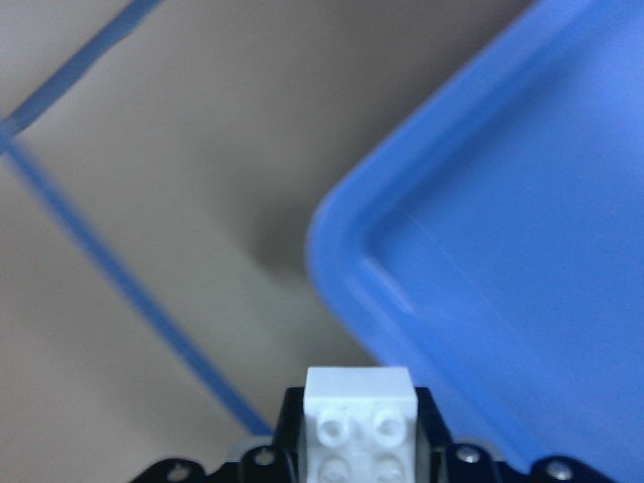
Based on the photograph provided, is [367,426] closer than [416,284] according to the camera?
Yes

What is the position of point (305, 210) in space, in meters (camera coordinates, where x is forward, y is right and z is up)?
(0.216, -0.010, 0.014)

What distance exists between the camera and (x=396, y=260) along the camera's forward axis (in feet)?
0.721

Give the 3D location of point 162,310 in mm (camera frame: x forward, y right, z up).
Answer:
(224, -79, -34)

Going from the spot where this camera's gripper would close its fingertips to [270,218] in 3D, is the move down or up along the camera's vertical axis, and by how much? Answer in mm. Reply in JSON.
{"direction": "up", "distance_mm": 69}

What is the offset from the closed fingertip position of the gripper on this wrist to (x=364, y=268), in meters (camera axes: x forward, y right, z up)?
(0.058, 0.006, 0.046)

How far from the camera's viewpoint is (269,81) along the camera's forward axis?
212 millimetres

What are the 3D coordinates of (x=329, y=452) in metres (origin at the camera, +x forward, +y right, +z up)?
(0.136, 0.001, -0.062)

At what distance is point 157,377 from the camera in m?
0.229

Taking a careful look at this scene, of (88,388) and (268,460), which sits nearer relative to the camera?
(268,460)

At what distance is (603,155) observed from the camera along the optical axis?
0.702 feet

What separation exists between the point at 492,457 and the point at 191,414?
6.41 inches

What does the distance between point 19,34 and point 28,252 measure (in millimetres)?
101

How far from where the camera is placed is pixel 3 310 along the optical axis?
226 mm

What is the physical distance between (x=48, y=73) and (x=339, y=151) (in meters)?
0.139

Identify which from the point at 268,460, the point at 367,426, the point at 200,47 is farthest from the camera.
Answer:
the point at 200,47

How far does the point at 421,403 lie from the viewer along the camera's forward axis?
0.142 metres

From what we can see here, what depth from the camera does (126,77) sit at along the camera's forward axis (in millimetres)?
215

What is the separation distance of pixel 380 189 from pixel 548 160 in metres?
0.092

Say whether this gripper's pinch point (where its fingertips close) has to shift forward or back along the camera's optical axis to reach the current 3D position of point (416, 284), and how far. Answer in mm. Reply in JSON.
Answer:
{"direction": "forward", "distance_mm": 61}

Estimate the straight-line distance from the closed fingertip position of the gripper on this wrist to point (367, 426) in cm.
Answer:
2.6

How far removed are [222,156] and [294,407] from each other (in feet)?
0.404

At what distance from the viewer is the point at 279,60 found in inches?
8.32

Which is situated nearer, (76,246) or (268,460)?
(268,460)

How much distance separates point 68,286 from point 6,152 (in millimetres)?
69

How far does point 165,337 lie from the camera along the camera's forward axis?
226mm

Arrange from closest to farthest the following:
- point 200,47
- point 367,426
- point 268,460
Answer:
1. point 268,460
2. point 367,426
3. point 200,47
